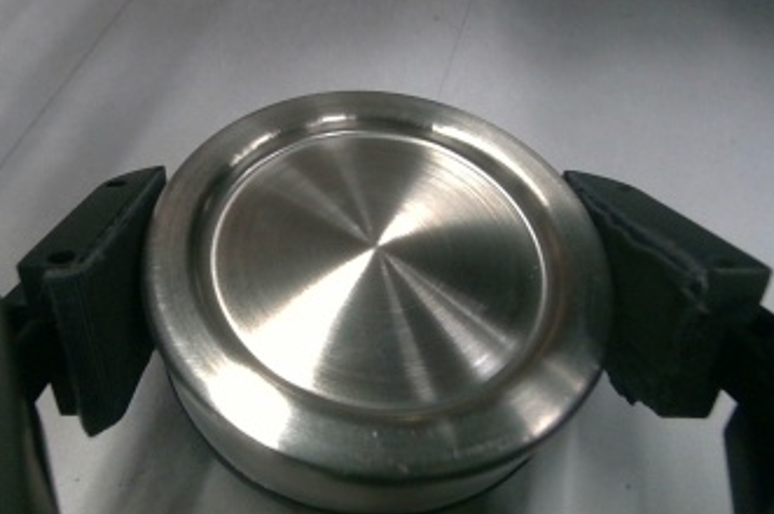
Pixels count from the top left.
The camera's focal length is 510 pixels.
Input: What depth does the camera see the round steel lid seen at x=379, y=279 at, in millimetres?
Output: 76 mm.
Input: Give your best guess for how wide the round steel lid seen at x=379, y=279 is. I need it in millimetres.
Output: 69 mm.
